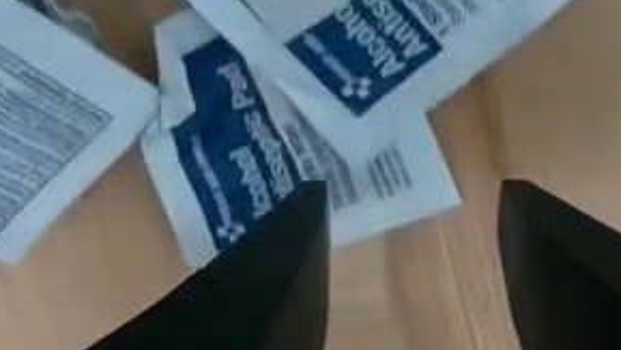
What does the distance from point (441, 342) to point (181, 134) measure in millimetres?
62

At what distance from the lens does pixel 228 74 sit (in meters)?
0.118

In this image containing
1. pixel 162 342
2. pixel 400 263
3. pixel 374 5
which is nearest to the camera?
pixel 162 342

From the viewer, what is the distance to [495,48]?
0.360 feet

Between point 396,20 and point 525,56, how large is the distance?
0.022 m

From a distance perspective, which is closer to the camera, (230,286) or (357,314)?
(230,286)

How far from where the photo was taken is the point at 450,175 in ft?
0.396

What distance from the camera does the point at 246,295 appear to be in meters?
0.071

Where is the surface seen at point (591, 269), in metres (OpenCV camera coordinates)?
(0.030, 0.010, 0.074)

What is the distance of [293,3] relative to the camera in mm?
107

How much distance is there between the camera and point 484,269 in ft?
0.417

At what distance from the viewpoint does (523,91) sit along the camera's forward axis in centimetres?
11.3

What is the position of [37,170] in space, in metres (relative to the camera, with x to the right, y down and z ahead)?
(-0.046, -0.001, 0.123)

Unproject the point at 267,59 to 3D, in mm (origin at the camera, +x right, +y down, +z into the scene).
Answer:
(-7, -19, 114)

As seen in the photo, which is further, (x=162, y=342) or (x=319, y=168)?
(x=319, y=168)

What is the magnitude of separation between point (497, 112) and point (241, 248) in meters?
0.054

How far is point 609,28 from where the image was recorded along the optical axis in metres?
0.106

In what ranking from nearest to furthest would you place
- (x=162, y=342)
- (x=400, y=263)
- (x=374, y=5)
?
(x=162, y=342) → (x=374, y=5) → (x=400, y=263)

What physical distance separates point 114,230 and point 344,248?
4.3 cm

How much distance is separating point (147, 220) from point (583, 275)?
0.083 meters

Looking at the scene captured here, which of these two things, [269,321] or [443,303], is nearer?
[269,321]

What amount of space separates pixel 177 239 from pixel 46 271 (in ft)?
0.097

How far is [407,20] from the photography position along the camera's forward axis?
10.8 centimetres
